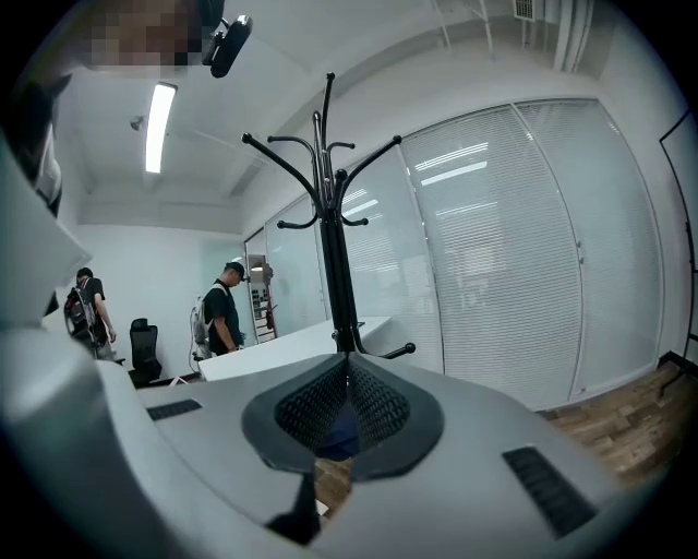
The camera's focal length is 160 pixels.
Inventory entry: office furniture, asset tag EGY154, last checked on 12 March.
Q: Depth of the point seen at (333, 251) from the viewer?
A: 0.34m.
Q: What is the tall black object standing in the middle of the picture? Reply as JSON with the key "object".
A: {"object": "coat stand"}
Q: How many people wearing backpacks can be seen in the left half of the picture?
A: There are two people wearing backpacks.
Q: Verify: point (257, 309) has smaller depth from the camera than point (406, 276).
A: Nope.
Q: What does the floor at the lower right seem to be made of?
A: Wood or wood-look planks
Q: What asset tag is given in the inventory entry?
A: The asset tag is EGY154.
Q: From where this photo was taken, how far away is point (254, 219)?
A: 2.56m.
